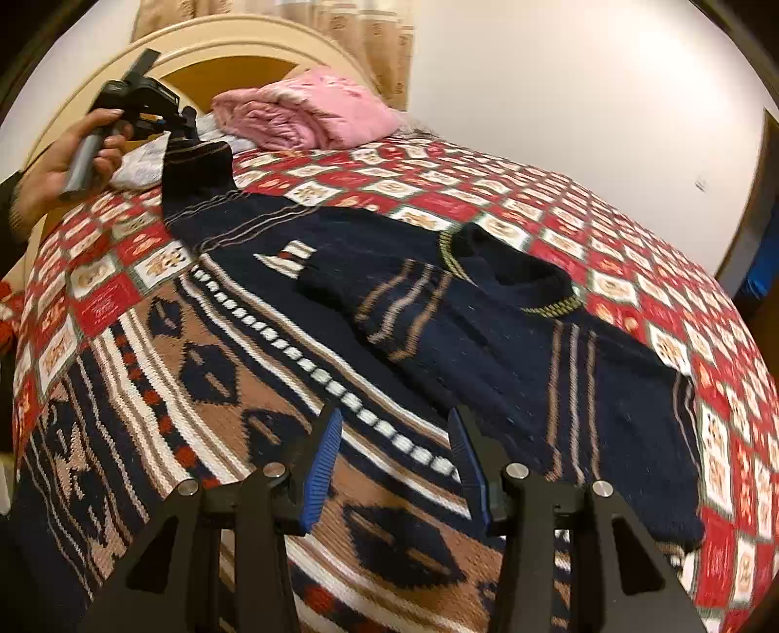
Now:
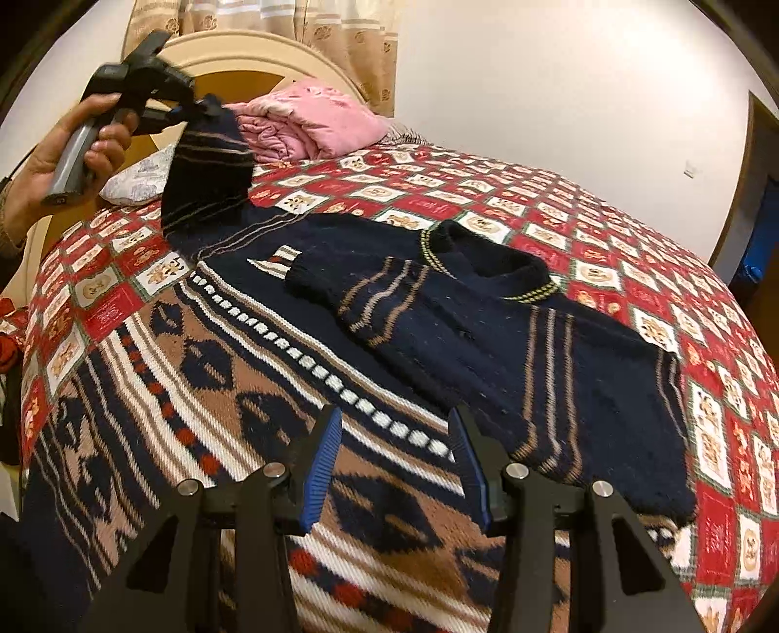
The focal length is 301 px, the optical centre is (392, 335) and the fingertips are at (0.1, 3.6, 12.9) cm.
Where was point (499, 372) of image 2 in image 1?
[524, 394]
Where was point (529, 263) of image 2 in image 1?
[552, 273]
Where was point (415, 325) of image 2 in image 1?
[438, 338]
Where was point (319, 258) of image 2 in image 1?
[332, 256]
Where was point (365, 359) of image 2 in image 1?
[385, 374]
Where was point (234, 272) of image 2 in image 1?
[240, 267]
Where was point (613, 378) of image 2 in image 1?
[630, 396]
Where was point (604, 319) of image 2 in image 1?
[622, 336]
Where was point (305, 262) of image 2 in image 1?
[317, 260]
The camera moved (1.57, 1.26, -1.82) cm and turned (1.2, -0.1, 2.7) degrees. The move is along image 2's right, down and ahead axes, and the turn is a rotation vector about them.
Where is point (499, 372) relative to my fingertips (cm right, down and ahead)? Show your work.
Same point in image 1: (524, 394)
Lens distortion: too large to triangulate
Estimated depth ≈ 20.7 cm
Right of the camera ≈ 7.7 cm
Down from the camera ≈ 2.7 cm
From the fingertips = (right, down, depth) - fingertips = (7.7, 2.7, 20.7) - (0.1, 3.6, 12.9) = (7.6, -0.9, 7.8) cm
Between the fingers? no
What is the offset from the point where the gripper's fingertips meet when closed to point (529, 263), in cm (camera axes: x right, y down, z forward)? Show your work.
Same point in image 1: (552, 273)
Lens distortion: too large to triangulate
Estimated depth ≈ 29.2 cm
Right of the camera ≈ 14.7 cm
Down from the camera ≈ -7.7 cm
From the fingertips = (right, down, depth) - fingertips = (14.7, -7.7, 29.2) - (0.1, 3.6, 12.9) = (14.6, -11.3, 16.3) cm
Between the fingers? no
